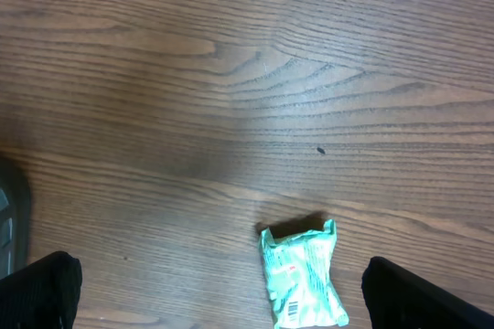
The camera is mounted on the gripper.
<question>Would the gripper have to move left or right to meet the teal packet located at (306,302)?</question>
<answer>Right.</answer>
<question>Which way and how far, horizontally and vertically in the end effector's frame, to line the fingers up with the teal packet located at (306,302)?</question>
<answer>Right by 84 millimeters / down by 171 millimeters.</answer>
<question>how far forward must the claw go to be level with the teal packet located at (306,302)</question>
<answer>126 millimeters.</answer>
